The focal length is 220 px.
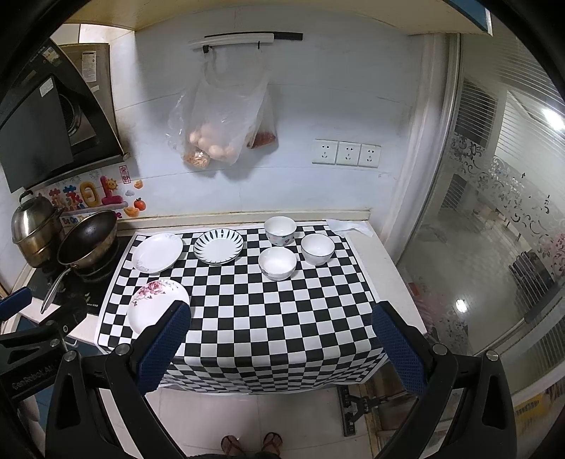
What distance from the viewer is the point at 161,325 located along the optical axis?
85mm

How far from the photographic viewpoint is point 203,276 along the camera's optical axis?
2.138 ft

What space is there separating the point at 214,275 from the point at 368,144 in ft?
2.290

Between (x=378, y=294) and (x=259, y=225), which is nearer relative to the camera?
(x=378, y=294)

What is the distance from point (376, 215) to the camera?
2.889ft

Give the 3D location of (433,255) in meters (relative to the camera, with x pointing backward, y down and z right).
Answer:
(-0.623, 0.054, 0.530)

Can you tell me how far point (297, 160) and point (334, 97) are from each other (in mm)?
260

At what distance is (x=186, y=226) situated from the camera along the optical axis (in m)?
0.843

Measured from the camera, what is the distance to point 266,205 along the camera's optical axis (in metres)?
0.841

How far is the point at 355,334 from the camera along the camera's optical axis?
0.511 metres

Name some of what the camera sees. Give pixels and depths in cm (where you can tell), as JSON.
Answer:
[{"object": "glass door", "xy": [494, 230]}, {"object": "flowered plate", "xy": [157, 305], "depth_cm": 55.1}]

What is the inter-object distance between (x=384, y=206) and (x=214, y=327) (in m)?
0.779

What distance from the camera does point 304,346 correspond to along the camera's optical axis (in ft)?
1.609

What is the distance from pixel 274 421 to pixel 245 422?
0.157m

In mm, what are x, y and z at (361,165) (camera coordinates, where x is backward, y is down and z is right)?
(-749, -280, 302)

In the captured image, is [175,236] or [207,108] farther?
[175,236]

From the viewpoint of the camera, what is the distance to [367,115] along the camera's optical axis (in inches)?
24.26
